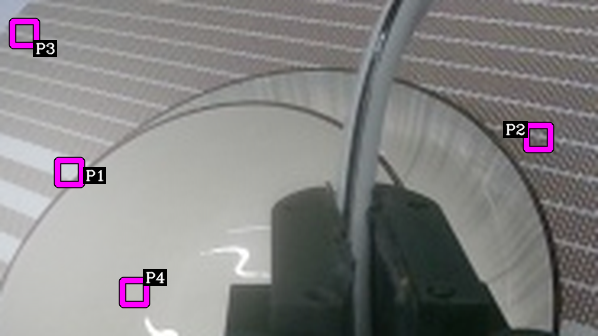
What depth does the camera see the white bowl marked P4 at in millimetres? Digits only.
212
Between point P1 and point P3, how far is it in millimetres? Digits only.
128
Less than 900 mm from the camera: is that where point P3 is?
Yes
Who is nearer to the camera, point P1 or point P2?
point P2
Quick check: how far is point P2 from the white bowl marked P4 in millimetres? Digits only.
147
